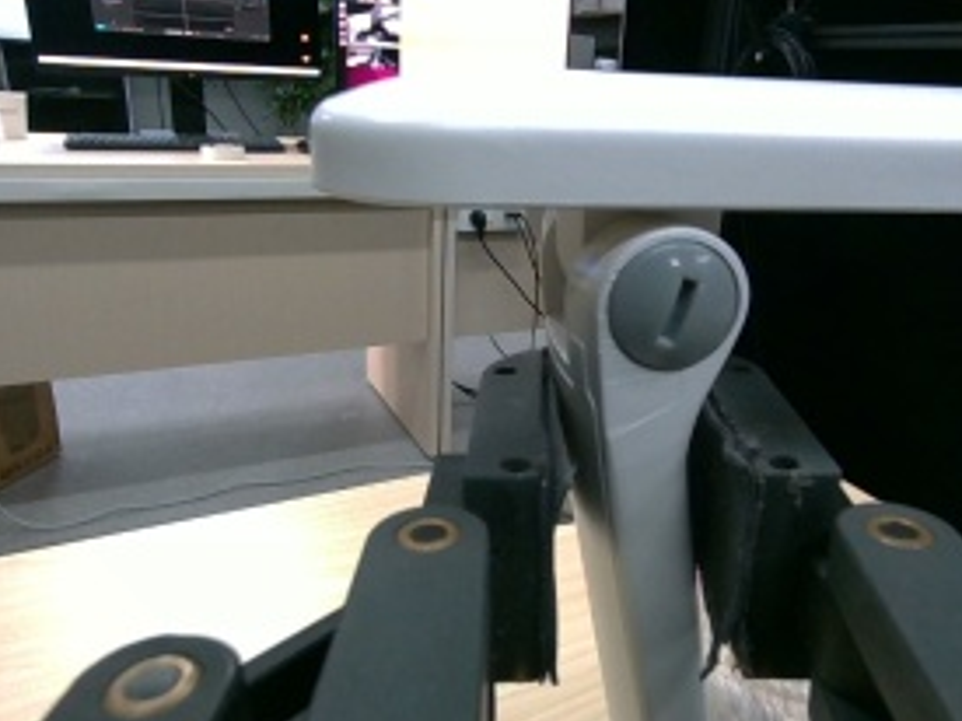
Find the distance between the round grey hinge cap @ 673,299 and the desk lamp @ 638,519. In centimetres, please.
2.7 cm.
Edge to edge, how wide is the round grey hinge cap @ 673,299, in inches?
0.5 in.
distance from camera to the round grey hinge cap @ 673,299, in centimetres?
7.7 cm.
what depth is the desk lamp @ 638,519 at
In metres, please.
0.088 m.
